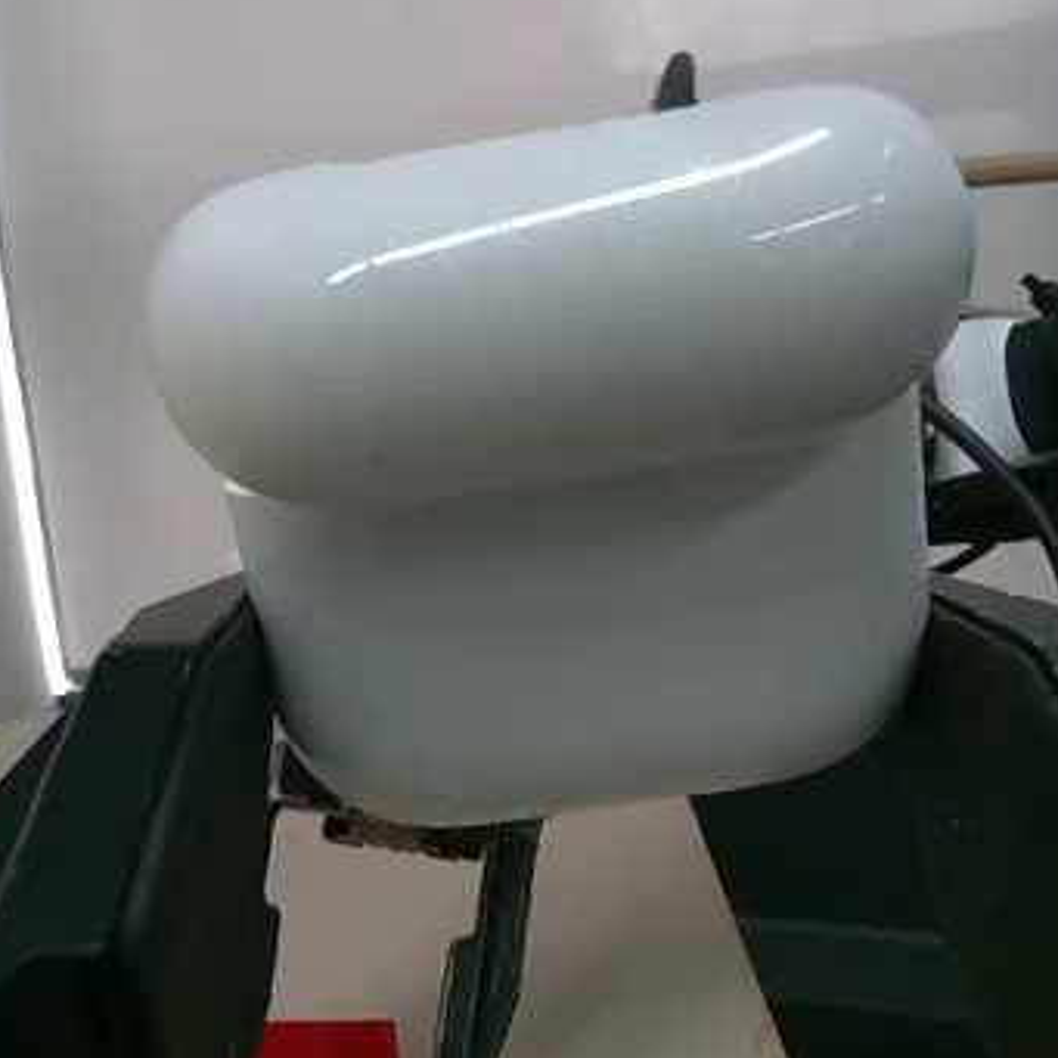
Please work out how wide the case is. (in mm) A rough figure will do. Number only. 48
distance camera the case
(in mm) A rough figure will do. Number only. 76
